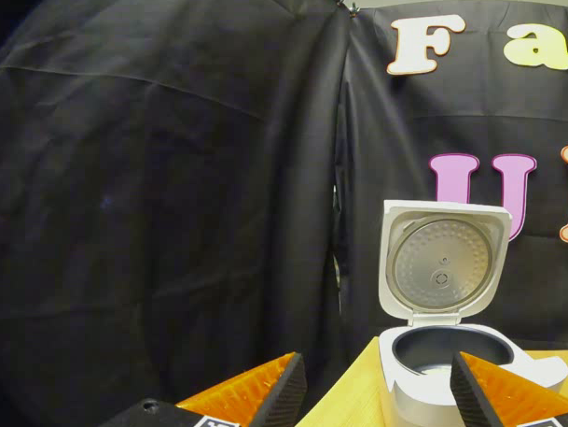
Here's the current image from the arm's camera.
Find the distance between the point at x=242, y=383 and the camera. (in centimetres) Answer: 11.3
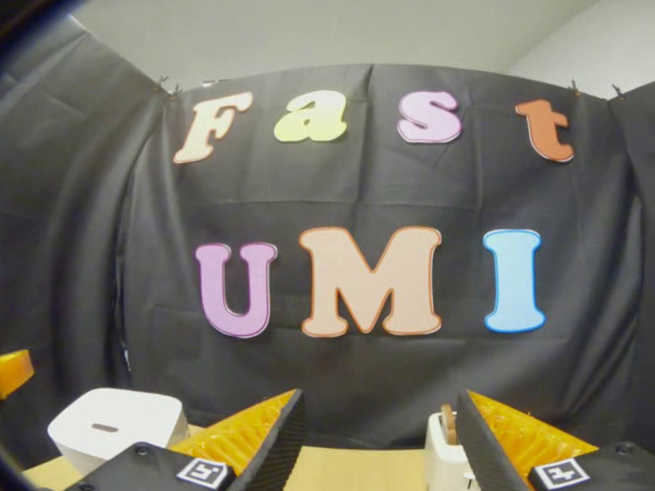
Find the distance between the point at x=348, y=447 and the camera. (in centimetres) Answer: 69.2
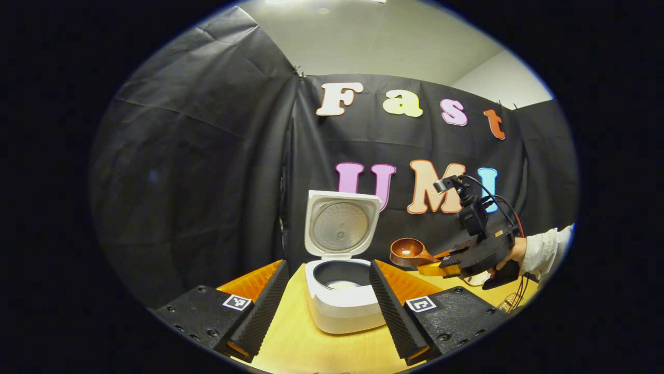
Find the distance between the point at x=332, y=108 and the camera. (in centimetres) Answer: 88.7
